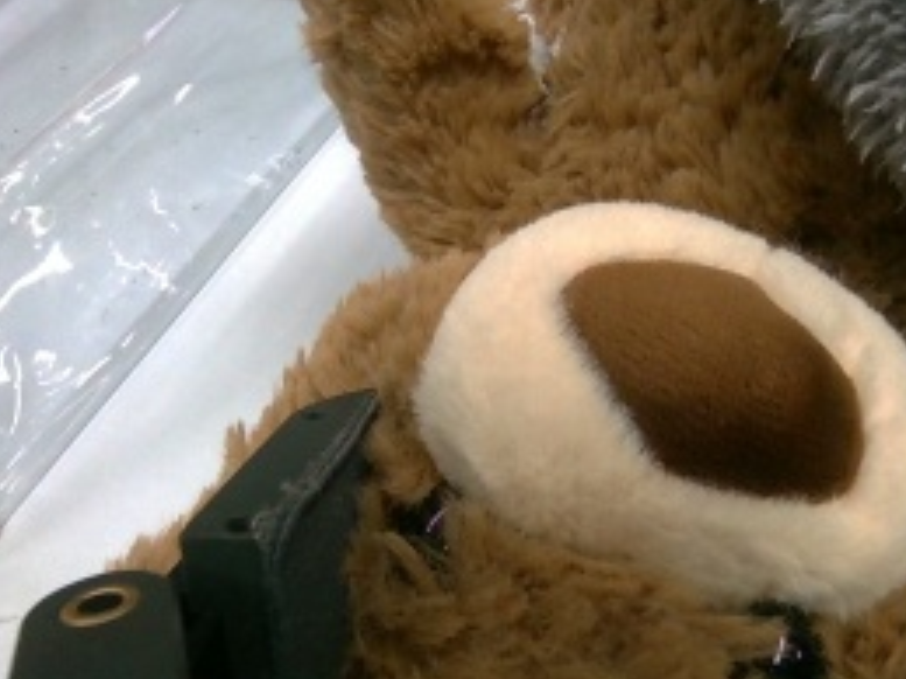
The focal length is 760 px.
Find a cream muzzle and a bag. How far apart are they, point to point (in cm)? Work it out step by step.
Cream muzzle: at (533, 421), depth ~ 7.6 cm
Bag: at (54, 215), depth ~ 25.6 cm
Gap in the image plane ~ 18.2 cm
Depth gap = 25.6 - 7.6 = 18.0 cm
Distance = sqrt(gap in the image plane**2 + depth gap**2) = sqrt(18.2**2 + 18.0**2) = 25.6 cm
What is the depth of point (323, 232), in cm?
24.3
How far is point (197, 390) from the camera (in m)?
0.216
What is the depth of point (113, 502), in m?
0.200
